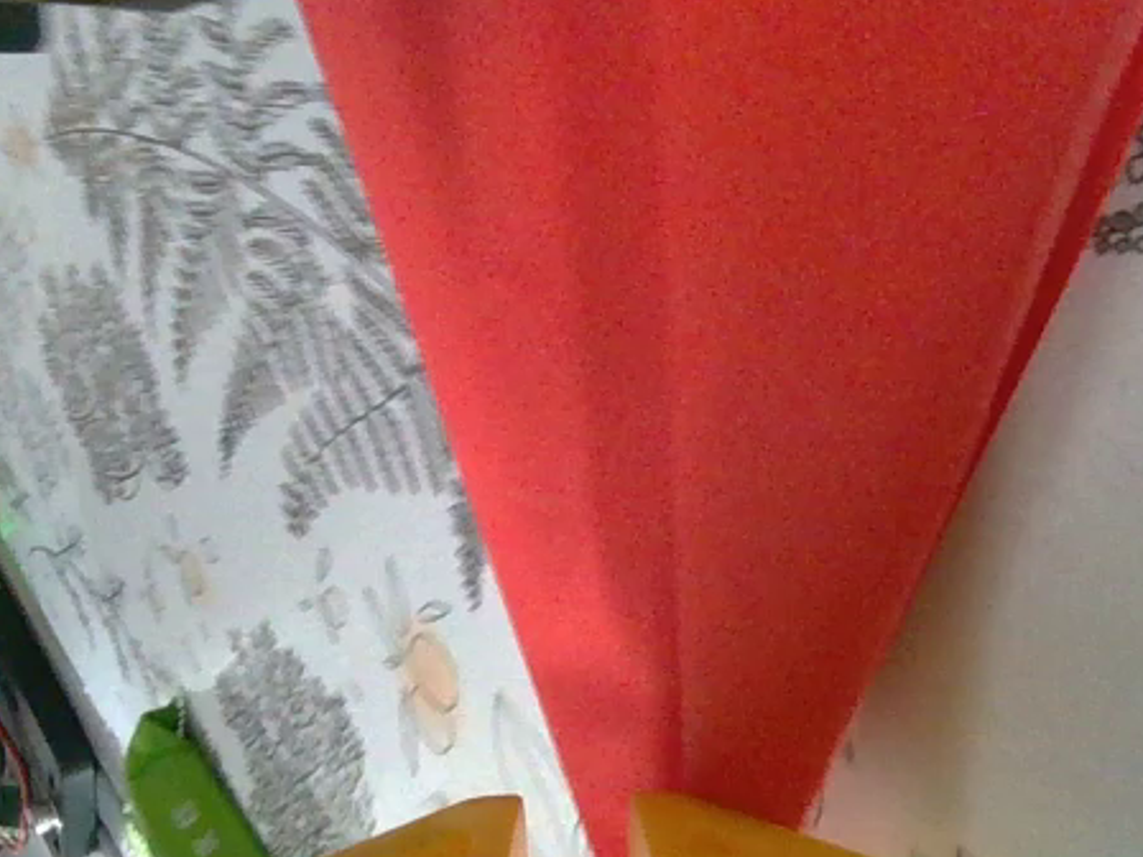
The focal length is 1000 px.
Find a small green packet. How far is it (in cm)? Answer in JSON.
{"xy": [205, 845], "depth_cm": 19.9}
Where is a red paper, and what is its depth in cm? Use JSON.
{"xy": [738, 144], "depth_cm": 7.0}
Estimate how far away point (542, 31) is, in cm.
7.8
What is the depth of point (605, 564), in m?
0.089
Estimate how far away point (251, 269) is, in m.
0.142
